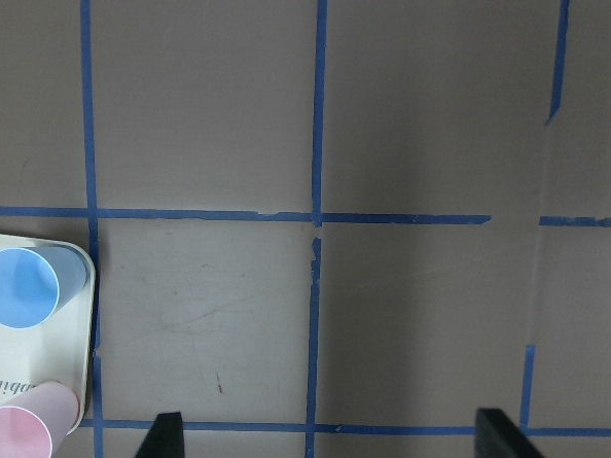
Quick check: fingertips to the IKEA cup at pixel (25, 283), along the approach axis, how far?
32.8 cm.
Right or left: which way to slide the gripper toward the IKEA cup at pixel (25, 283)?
Left.
